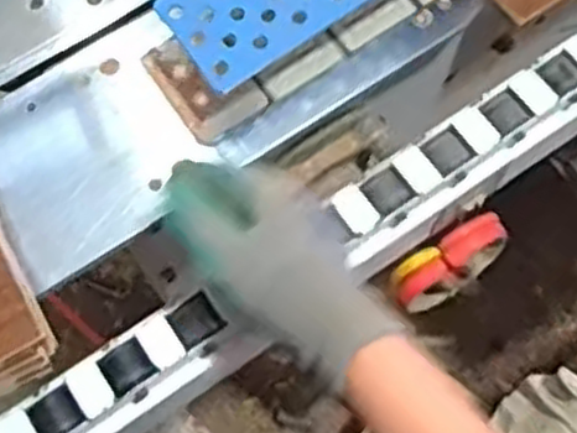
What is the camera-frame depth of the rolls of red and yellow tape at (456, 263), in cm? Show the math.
Edges: (393, 298), (505, 227)
True size across the view ≈ 10.4 cm
Size in the image = sqrt((505 - 393)^2 + (298 - 227)^2) = 133 px
Focal length ≈ 930 px
Depth = focal length * true size / size in the image = 930 * 10.4 / 133 = 72.7 cm
